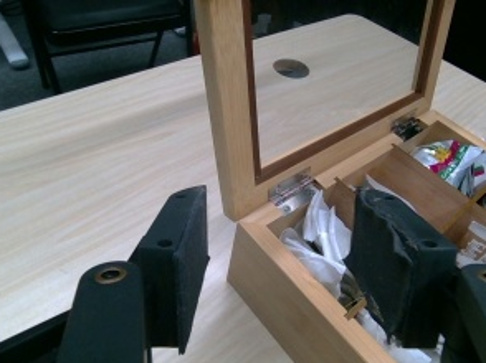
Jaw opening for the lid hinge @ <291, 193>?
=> 18 mm
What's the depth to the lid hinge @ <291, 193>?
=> 235 mm
